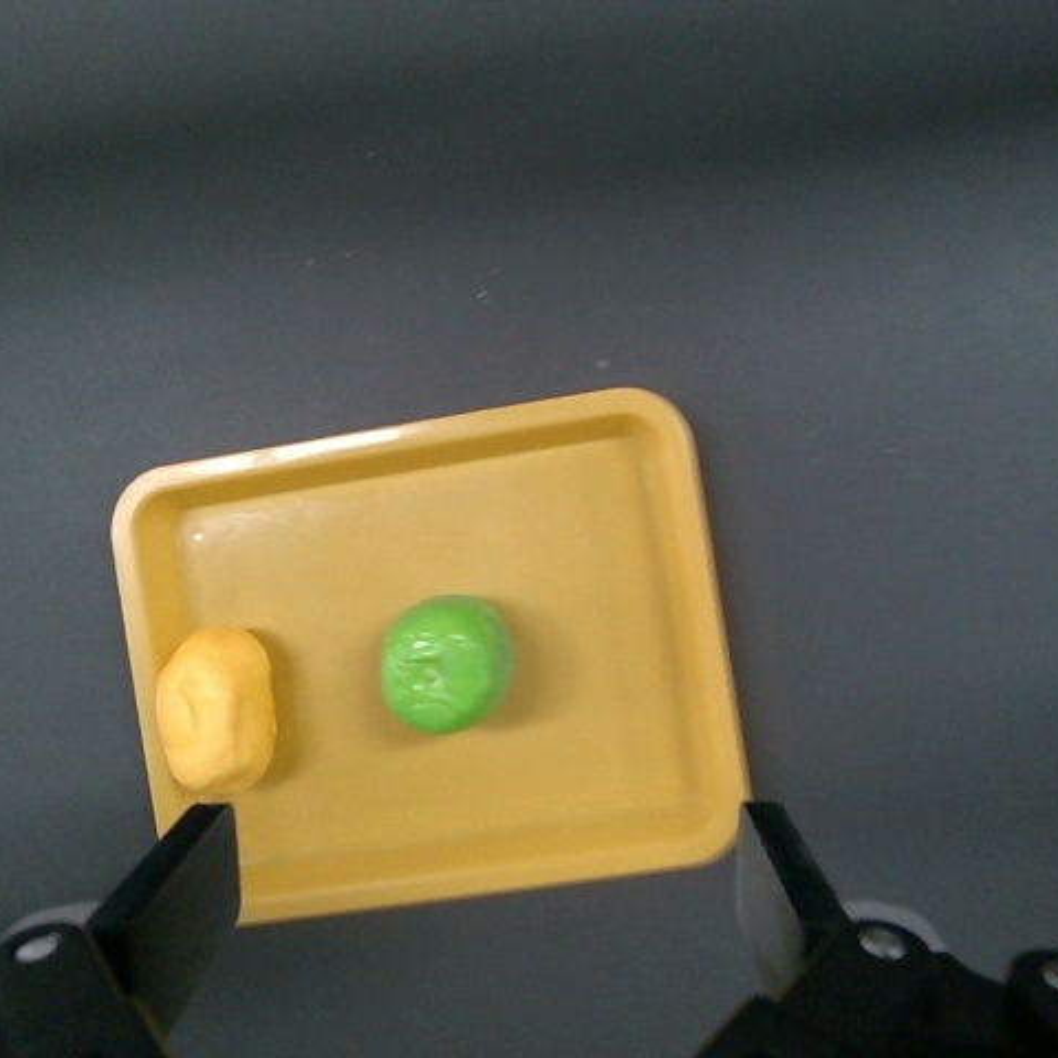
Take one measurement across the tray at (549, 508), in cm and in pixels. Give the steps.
True span ≈ 25.7 cm
Opposite edges: (391, 427), (466, 893)
Apparent span = √((466 - 391)² + (893 - 427)²) = 472 px
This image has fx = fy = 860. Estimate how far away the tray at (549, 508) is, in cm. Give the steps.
Depth = focal length · true span / apparent span = 860 · 25.7 / 472 = 46.8 cm
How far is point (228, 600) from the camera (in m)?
0.494
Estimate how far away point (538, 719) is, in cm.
48.5
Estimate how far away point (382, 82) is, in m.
0.495
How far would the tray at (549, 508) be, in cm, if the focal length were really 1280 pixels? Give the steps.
Depth = focal length · true span / apparent span = 1280 · 25.7 / 472 = 69.7 cm
